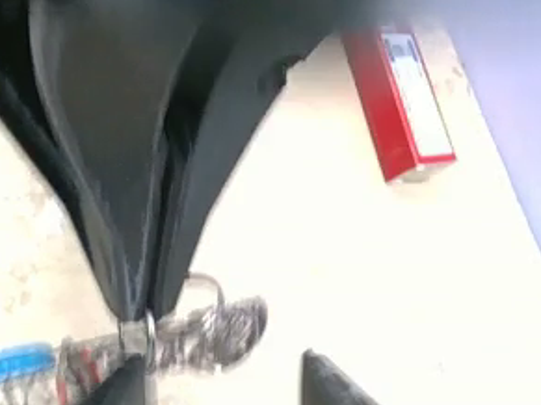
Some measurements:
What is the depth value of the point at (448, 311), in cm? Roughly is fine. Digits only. 65
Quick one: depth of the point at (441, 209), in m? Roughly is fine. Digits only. 0.69
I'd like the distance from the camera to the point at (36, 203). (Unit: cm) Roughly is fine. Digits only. 50
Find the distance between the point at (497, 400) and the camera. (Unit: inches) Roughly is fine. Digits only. 25
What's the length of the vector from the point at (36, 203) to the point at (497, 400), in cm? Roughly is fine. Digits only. 42
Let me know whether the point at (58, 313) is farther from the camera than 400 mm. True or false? True.
